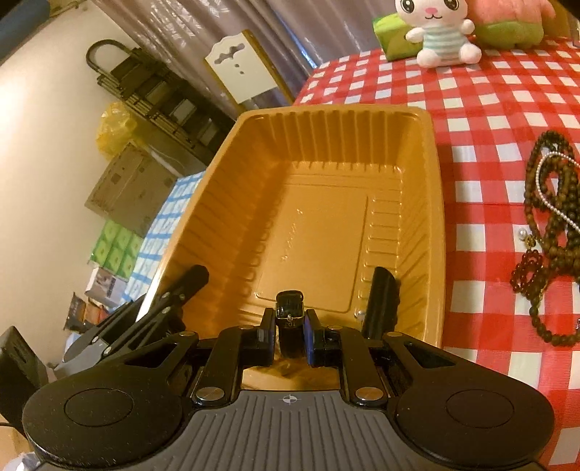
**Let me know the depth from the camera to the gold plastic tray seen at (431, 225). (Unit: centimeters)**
16.5

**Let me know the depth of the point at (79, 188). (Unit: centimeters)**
135.0

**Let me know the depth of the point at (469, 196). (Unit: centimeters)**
21.4

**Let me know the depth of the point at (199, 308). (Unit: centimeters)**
23.2

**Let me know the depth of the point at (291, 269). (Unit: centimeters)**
25.6

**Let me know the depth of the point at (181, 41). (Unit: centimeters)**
137.0

